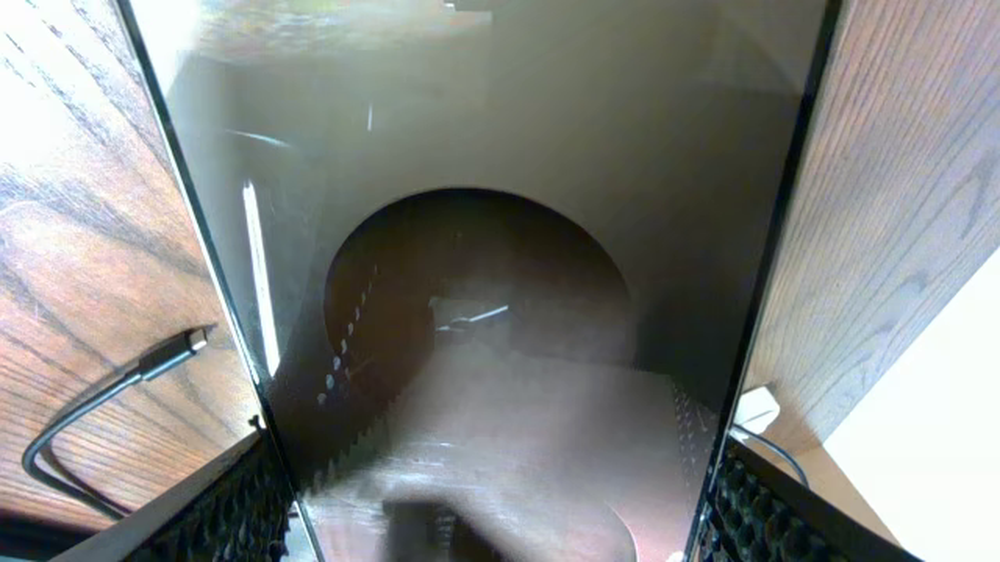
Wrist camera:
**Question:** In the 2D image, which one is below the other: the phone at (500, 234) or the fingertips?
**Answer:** The fingertips.

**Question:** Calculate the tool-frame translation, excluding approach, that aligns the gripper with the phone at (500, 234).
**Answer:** Right by 0 millimetres; up by 44 millimetres.

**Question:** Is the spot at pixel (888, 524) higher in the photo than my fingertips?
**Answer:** No.

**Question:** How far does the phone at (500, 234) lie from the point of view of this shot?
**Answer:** 78 millimetres.

